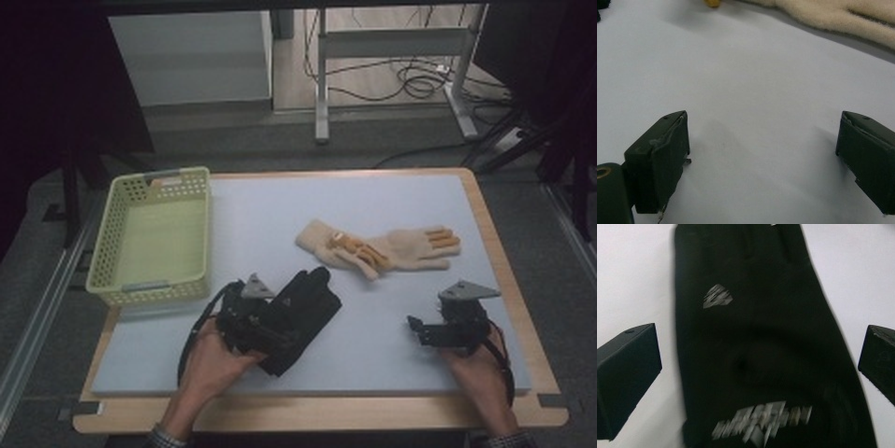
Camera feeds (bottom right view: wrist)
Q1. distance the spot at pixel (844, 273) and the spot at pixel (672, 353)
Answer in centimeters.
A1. 16

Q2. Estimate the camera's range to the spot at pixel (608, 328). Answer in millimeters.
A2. 144

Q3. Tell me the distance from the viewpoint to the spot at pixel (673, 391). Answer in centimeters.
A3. 13

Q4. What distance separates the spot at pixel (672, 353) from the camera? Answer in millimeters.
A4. 142

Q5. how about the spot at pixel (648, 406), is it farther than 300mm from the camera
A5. Nope

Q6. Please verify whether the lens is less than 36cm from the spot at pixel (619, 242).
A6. Yep

